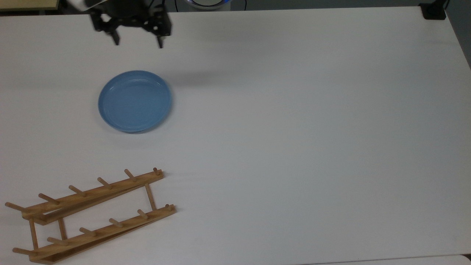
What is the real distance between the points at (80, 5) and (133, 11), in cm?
9.8
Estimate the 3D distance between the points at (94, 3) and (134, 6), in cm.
7.4
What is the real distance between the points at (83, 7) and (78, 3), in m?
0.01
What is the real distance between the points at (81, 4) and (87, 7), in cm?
1.2
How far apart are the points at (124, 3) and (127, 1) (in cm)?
0.5
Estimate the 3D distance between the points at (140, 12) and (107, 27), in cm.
9.2
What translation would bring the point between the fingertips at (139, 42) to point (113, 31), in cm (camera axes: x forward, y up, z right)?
-5.0, 0.9, -3.7
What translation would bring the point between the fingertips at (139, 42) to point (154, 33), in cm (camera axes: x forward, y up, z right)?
-5.0, 0.5, 4.5
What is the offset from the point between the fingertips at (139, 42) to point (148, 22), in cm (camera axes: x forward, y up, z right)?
-5.6, 2.4, 3.5
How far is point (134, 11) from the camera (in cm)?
58.4
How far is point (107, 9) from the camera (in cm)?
57.8
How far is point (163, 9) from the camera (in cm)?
62.6
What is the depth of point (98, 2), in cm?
52.4
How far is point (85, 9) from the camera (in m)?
0.52
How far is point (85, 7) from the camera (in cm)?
51.6
